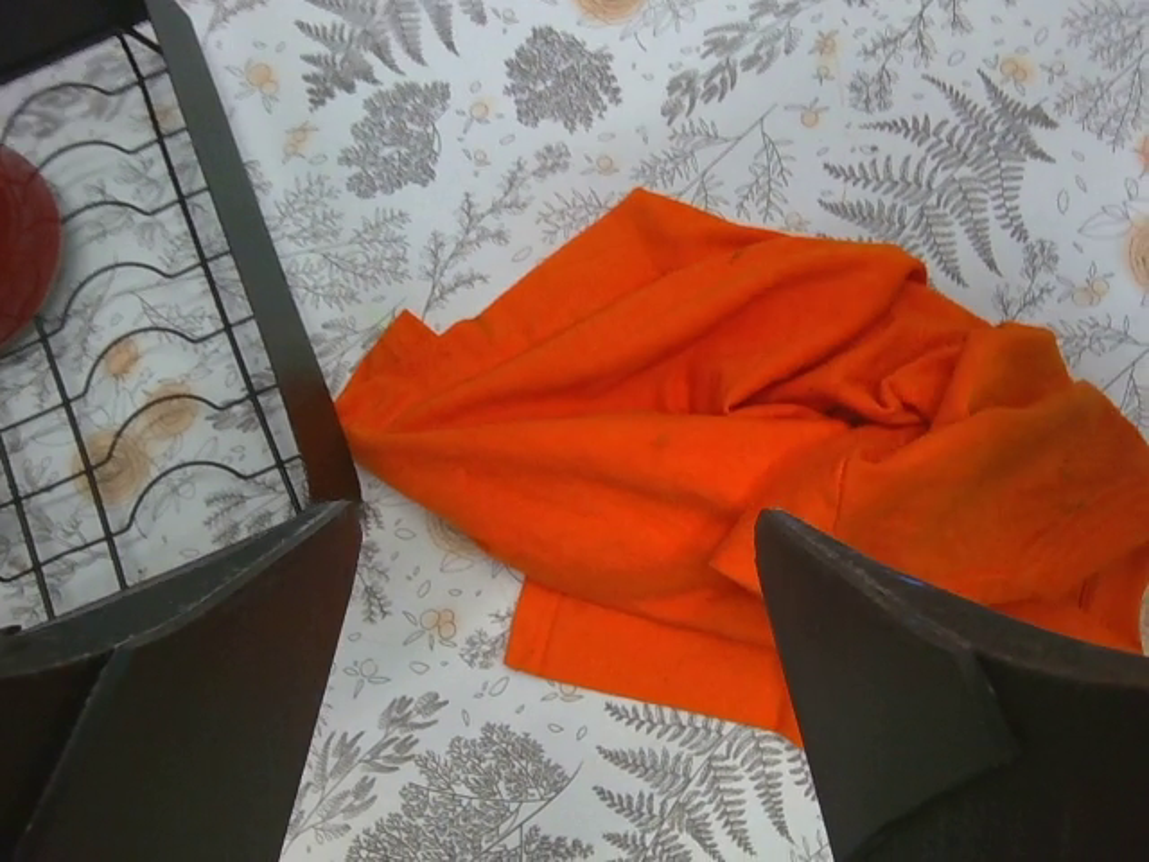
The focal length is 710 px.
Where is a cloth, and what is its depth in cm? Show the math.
Location: (692, 372)
Edge pixels: (697, 710), (802, 237)
Size in the image = sqrt((802 - 697)**2 + (710 - 237)**2) = 485 px
True size ~ 21.9 cm
Depth = focal length * true size / size in the image = 710 * 21.9 / 485 = 32.1 cm
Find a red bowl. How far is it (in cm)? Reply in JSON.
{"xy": [29, 216], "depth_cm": 33.8}
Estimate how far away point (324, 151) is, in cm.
36.7
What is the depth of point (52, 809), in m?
0.064
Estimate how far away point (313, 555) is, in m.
0.125
